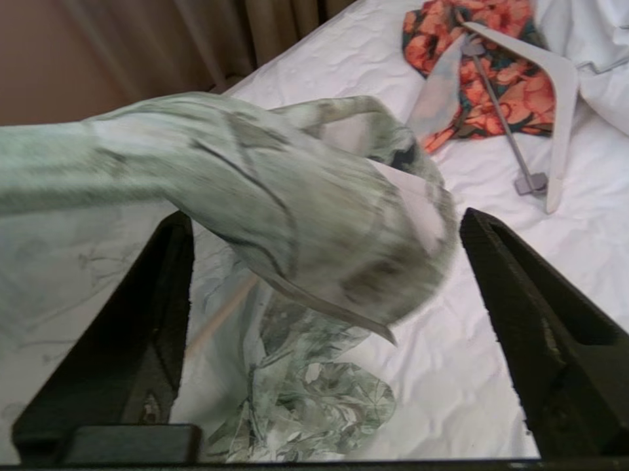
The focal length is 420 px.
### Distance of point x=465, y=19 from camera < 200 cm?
Yes

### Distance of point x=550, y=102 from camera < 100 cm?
Yes

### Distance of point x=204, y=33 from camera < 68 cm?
No

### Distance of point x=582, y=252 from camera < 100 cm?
Yes

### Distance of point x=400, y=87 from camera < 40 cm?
No

